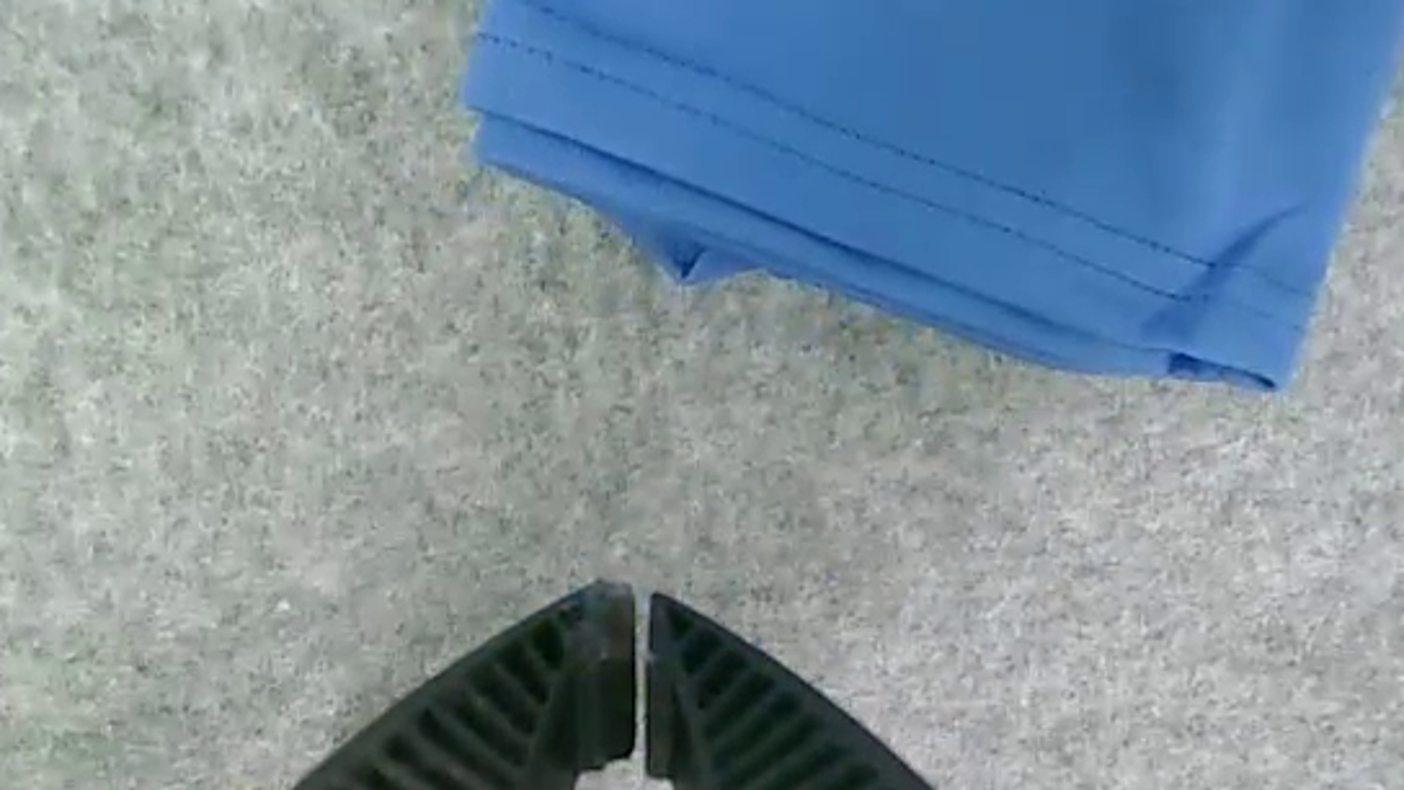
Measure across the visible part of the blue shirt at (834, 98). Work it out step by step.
Real span ≈ 14.3 cm
Edge pixels: (468, 98), (1382, 98)
Span in the image = 1382 - 468 = 914 px
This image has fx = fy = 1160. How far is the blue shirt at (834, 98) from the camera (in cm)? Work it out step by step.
Distance from the camera = focal length × real span / span in the image = 1160 × 14.3 / 914 = 18.1 cm
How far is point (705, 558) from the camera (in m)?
0.248
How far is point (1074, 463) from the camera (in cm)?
24.9
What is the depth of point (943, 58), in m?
0.180
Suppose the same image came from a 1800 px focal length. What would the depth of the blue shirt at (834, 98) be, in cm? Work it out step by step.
Distance from the camera = focal length × real span / span in the image = 1800 × 14.3 / 914 = 28.2 cm
